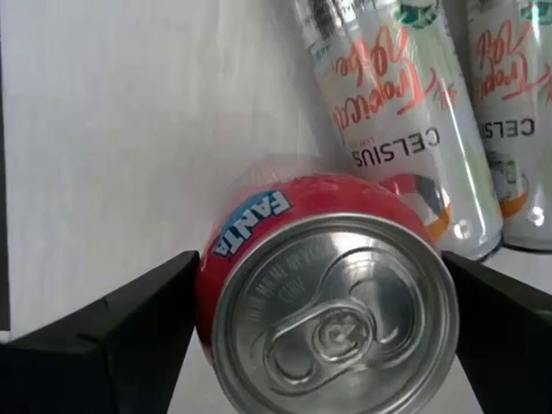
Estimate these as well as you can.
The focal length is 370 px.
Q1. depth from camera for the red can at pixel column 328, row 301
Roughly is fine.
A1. The red can at pixel column 328, row 301 sits about 8 centimeters away.

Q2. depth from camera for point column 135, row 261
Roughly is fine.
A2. Point column 135, row 261 sits about 20 centimeters away.

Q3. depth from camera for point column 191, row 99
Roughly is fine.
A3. Point column 191, row 99 sits about 18 centimeters away.

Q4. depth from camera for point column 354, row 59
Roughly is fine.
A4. Point column 354, row 59 sits about 14 centimeters away.

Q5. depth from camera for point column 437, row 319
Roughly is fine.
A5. Point column 437, row 319 sits about 8 centimeters away.

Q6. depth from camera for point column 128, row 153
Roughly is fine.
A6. Point column 128, row 153 sits about 19 centimeters away.

